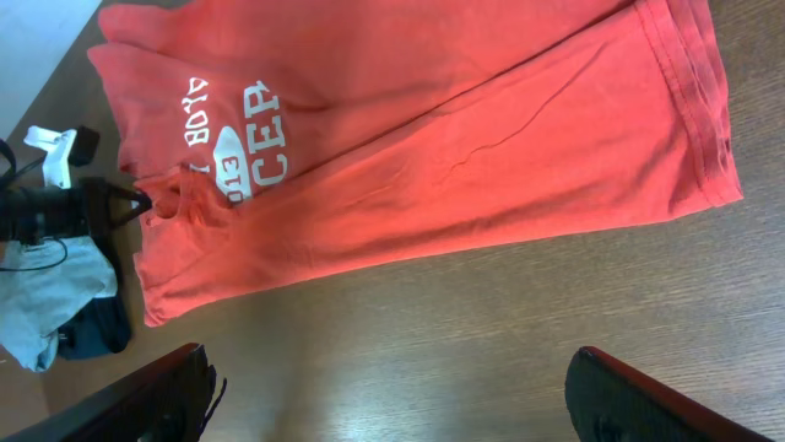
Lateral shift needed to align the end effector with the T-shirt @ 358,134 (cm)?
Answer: 3.0 cm left
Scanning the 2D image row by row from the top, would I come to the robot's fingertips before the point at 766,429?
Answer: yes
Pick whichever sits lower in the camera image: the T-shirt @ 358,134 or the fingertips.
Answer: the fingertips
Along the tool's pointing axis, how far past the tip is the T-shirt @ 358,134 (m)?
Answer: 0.300 m
